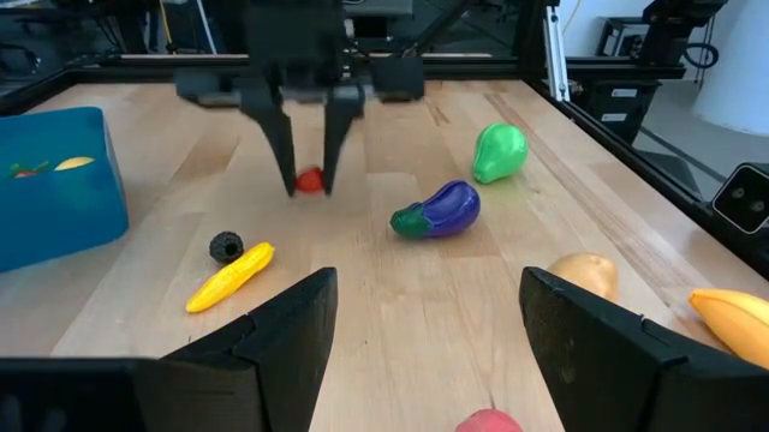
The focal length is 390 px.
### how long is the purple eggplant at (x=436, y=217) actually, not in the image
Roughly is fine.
Approximately 7 centimeters.

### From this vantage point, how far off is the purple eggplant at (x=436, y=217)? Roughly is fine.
Approximately 29 centimeters.

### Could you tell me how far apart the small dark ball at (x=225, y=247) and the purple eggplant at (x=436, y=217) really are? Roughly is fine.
Approximately 15 centimeters.

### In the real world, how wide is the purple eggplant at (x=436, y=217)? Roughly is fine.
Approximately 3 centimeters.

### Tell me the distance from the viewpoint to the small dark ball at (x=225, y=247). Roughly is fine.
Approximately 26 centimeters.

